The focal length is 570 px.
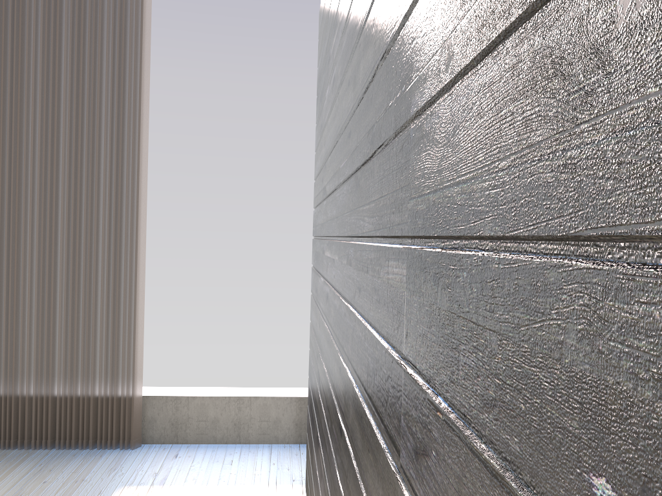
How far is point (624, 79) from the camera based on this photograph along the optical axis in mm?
224

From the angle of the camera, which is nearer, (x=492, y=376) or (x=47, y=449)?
(x=492, y=376)

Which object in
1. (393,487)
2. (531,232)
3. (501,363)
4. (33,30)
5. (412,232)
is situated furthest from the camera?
(33,30)

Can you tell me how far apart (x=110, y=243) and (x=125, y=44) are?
1.03 meters

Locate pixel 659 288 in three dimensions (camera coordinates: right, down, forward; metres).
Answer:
(0.11, 0.01, 0.20)

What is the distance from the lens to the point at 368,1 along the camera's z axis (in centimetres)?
96

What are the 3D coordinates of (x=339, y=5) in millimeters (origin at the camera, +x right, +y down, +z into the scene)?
(23, -641, 1514)

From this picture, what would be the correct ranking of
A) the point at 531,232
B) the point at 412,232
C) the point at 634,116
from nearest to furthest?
the point at 634,116
the point at 531,232
the point at 412,232

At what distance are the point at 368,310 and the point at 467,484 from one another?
1.57ft

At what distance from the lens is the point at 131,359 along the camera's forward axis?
2996mm

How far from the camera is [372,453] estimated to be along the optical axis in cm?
79

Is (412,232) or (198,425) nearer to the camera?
(412,232)

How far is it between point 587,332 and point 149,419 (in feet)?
10.3

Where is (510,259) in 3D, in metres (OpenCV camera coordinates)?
(0.10, 0.01, 0.33)

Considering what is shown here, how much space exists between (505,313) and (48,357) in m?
3.09

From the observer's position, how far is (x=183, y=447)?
3037 mm

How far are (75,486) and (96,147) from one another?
163 centimetres

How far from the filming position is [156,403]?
307cm

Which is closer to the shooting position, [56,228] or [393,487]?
[393,487]

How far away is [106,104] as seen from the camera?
9.64ft

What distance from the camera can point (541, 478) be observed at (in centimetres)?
28

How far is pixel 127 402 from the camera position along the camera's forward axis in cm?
298

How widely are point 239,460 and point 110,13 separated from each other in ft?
7.79
